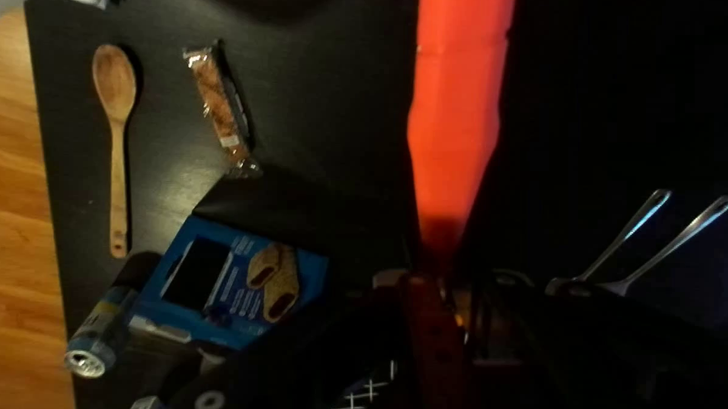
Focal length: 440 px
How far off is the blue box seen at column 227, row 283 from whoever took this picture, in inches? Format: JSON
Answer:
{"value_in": 21.3}
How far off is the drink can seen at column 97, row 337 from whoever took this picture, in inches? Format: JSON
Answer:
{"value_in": 23.7}
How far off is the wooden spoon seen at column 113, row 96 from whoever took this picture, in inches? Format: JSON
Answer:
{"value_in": 19.9}
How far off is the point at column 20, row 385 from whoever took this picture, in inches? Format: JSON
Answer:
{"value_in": 95.2}
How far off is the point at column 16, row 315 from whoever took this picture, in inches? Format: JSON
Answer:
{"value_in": 81.1}
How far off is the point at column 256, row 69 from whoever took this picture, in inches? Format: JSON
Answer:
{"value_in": 19.2}
